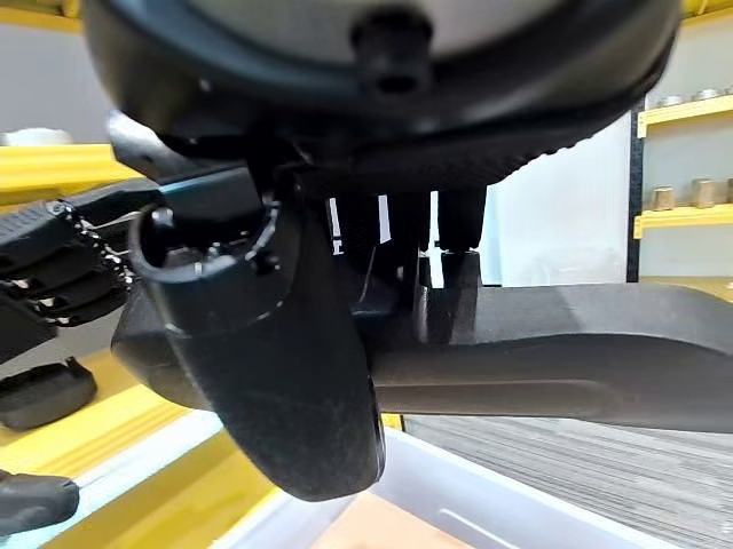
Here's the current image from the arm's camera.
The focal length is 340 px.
I want to know how far the surface at (428, 299) is from the camera.
Roughly 10.7 centimeters from the viewpoint.
Find the distance between the surface at (543, 400) and the camera.
11.2 centimeters.
depth check: the surface at (229, 299) beyond the surface at (624, 289)? (yes/no)
no
How far away from the viewer does the surface at (116, 193) sit?
Roughly 18.4 centimeters.
I want to know how far the surface at (207, 74) is from the camera.
Approximately 4.9 centimeters.
